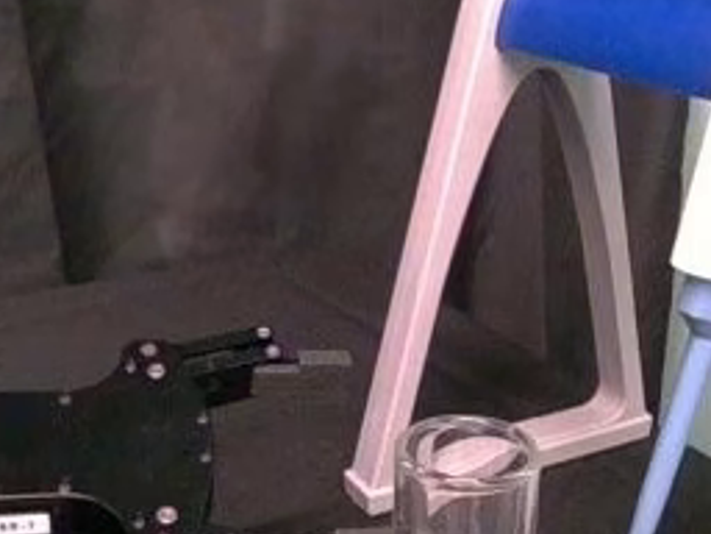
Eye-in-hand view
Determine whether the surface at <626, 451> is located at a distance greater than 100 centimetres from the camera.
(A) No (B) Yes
A

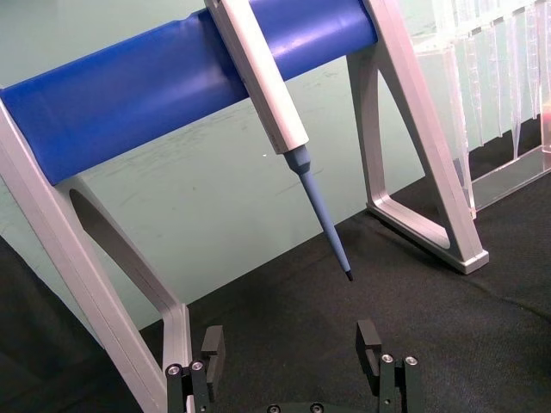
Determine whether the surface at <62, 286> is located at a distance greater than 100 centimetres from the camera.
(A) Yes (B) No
B

